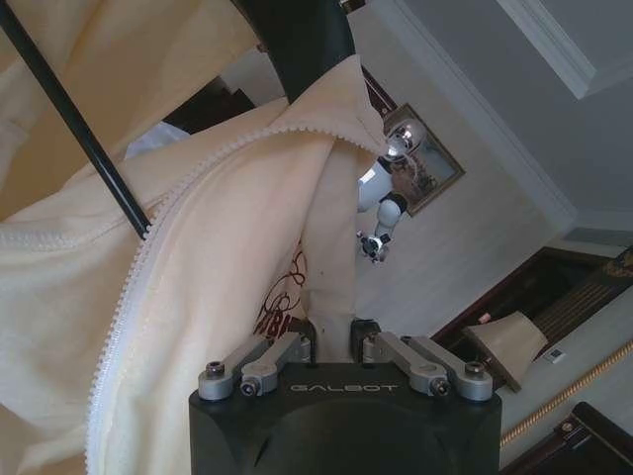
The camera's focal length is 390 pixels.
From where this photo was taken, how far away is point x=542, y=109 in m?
2.8
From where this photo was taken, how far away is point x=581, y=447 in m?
1.6
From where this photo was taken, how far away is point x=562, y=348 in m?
2.2
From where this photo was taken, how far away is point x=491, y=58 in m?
2.9
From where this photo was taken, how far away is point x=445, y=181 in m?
3.4
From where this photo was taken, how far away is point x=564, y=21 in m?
2.3
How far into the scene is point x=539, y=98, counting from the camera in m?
2.7
